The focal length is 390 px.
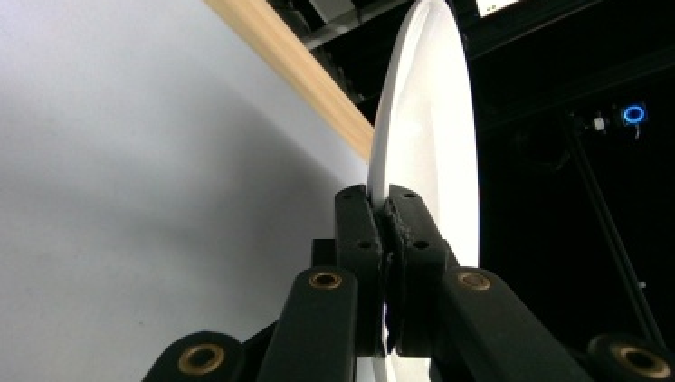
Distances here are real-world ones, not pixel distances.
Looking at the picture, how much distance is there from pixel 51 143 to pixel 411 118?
0.549 ft

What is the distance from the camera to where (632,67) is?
1.40 meters

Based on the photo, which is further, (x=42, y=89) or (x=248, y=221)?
(x=248, y=221)

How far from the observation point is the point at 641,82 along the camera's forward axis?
1.37 metres

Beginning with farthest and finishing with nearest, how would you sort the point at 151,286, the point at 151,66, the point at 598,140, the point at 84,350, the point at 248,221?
the point at 598,140 → the point at 248,221 → the point at 151,66 → the point at 151,286 → the point at 84,350

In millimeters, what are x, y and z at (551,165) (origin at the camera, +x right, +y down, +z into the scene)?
(768, -91, 1401)

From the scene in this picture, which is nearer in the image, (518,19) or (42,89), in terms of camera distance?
(42,89)

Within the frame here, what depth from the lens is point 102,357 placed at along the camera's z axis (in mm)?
108

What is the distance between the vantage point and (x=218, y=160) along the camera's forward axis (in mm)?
173

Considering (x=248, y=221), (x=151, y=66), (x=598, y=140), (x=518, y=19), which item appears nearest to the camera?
(x=151, y=66)

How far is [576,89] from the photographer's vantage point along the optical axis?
4.782ft

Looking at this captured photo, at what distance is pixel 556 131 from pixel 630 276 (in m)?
0.57

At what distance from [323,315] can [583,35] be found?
1909mm

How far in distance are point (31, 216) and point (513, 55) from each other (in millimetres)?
1867

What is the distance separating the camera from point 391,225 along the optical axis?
9.5cm

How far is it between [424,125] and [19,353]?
20.3cm

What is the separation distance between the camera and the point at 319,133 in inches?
10.64

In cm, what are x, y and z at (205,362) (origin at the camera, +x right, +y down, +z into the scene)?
(-1.9, 2.5, 5.6)

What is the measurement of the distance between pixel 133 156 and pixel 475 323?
122mm

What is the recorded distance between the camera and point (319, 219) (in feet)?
0.79

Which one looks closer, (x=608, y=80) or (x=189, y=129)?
(x=189, y=129)

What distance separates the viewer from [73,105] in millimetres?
121

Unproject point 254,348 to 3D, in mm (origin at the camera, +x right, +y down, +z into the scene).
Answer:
(-13, 25, 61)
